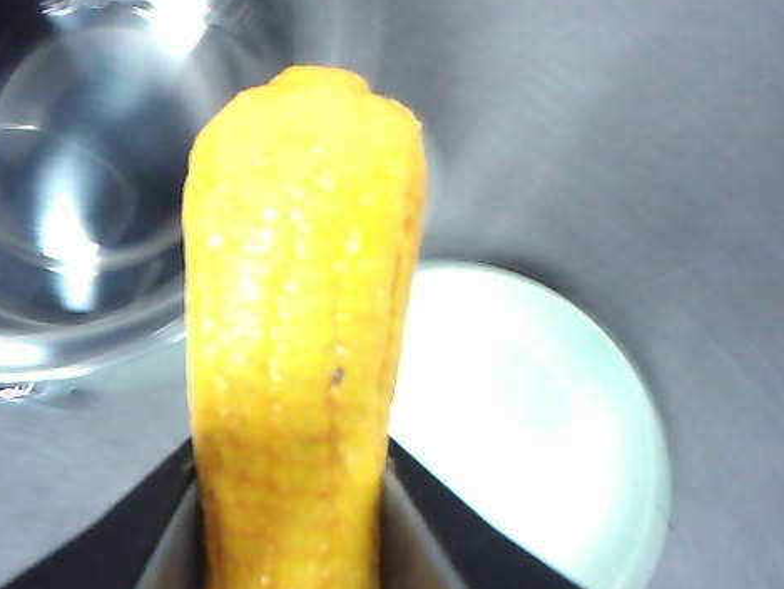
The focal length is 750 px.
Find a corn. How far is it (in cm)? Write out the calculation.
Pixel: (305, 362)
Opposite edges: (188, 389), (393, 389)
Size in pixels = 393 - 188 = 205 px
True size ≈ 3.0 cm
Distance = focal length * true size / size in pixels = 750 * 3.0 / 205 = 11.0 cm
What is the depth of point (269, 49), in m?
0.359
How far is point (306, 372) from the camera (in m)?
0.103
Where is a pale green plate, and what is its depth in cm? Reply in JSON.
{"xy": [527, 430], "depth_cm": 38.1}
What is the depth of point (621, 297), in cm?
38.9
